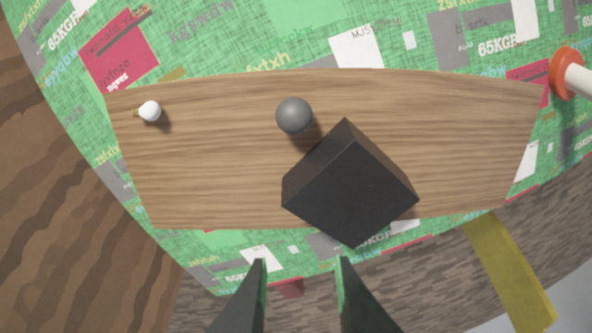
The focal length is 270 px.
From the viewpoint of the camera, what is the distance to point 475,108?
1.050 ft

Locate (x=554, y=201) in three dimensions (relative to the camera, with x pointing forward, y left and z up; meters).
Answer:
(1.710, -2.385, -0.320)

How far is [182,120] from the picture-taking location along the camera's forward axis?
1.068 feet

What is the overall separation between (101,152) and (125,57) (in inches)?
6.31

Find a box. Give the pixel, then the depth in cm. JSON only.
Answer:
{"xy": [347, 187], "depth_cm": 31.0}

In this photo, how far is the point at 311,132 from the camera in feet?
1.11

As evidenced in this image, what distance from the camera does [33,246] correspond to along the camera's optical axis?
11.97 inches

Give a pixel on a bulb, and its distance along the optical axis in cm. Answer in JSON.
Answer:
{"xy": [147, 111], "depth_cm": 29.0}

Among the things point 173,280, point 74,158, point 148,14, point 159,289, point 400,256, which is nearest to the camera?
point 148,14

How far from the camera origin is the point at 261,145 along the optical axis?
0.35 m

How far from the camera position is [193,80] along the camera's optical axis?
0.30m

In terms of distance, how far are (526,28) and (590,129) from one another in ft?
1.09

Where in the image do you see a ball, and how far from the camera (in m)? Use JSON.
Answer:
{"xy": [293, 116], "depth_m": 0.283}

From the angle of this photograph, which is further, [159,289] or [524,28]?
[159,289]

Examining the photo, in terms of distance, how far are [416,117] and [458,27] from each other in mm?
132

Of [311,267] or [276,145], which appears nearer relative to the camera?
[276,145]

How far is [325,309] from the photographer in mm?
2328

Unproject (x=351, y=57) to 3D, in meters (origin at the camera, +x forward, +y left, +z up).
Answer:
(0.290, -0.063, 0.124)

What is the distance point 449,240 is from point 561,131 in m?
1.79

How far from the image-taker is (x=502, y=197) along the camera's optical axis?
41.4cm
